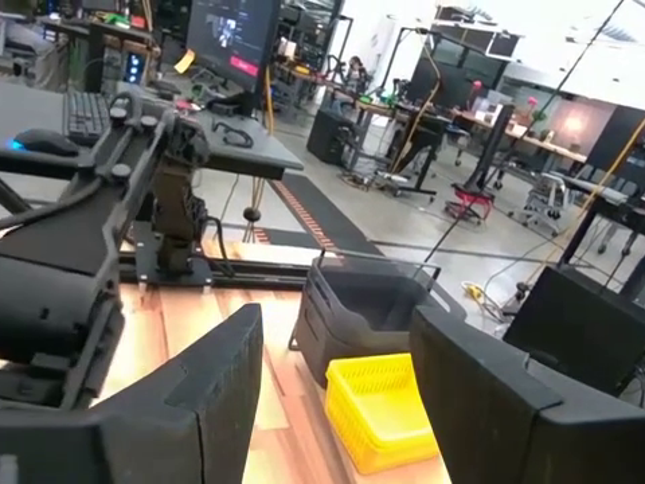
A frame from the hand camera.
1. How far back from the lens is the spot at pixel (409, 162)? Answer in a sentence.
The z-distance from the camera to the spot at pixel (409, 162) is 184.9 in.
2. How far do you reckon the spot at pixel (132, 268) is from the spot at pixel (159, 110)? Reply in plain English.
Straight-line distance, the spot at pixel (132, 268) to the spot at pixel (159, 110): 15.7 in.
3. depth check: the spot at pixel (24, 304) vs the spot at pixel (175, 148), which is farther
Answer in a sentence.
From the camera's viewpoint, the farther of the spot at pixel (24, 304) and the spot at pixel (175, 148) is the spot at pixel (175, 148).
4. quick q: the spot at pixel (159, 110) farther from cam than the spot at pixel (147, 408)? Answer yes or no.
Yes.
5. Give me the direct distance from the spot at pixel (175, 148) to the spot at pixel (147, 408). Answer in a sentence.
The estimated distance from the spot at pixel (147, 408) to the spot at pixel (175, 148) is 14.9 in.
